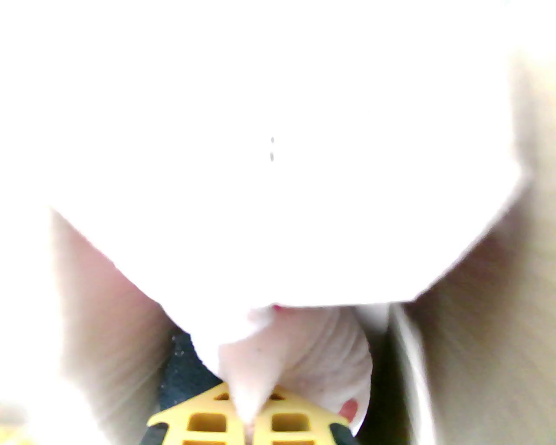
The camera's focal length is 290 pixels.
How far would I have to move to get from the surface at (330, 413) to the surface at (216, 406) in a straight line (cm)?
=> 3.1 centimeters
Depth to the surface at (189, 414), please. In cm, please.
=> 6.3 centimeters
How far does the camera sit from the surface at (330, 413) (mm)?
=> 63 millimeters
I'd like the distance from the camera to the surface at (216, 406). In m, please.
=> 0.068 meters
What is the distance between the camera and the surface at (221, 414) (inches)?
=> 2.5 inches
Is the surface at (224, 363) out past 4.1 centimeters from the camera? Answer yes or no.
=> yes
